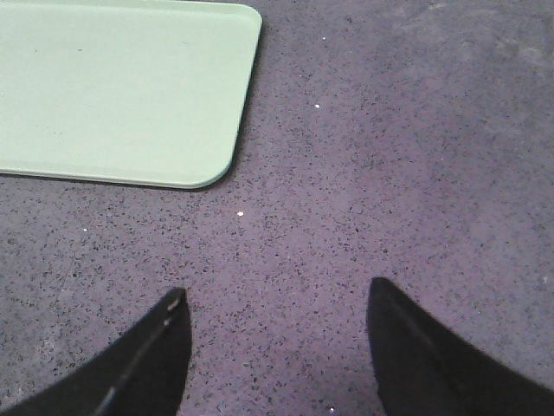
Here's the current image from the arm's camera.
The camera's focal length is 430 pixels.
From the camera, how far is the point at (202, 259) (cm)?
From where the picture was taken, the point at (202, 259) is about 32 cm away.
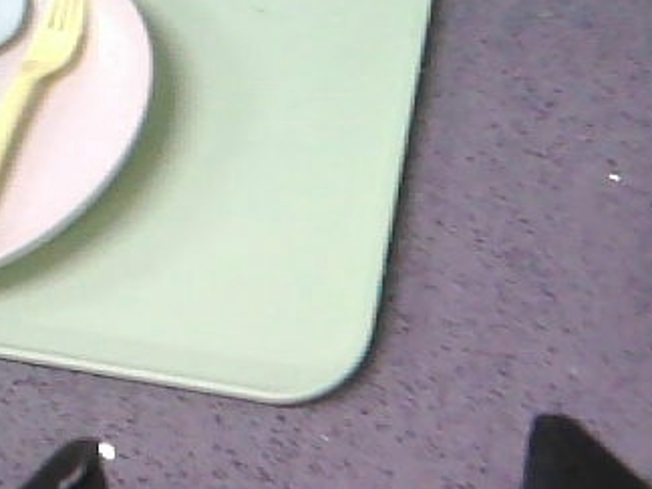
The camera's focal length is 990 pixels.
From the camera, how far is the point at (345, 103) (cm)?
From where the picture was taken, the point at (345, 103) is about 45 cm away.
